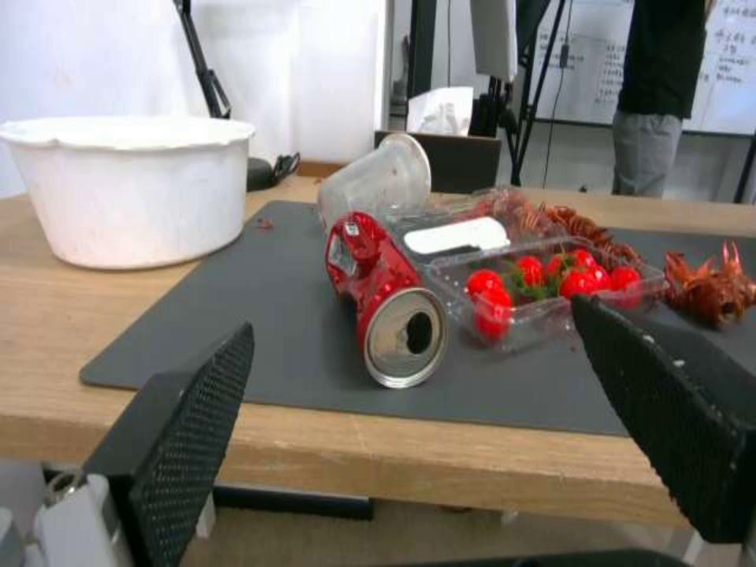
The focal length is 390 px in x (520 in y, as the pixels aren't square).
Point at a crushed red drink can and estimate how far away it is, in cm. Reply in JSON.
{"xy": [402, 331], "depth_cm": 23.2}
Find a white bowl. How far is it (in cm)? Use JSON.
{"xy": [132, 191], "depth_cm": 32.9}
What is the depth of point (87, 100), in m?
0.807
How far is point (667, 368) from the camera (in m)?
0.081
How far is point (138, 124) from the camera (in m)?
0.490
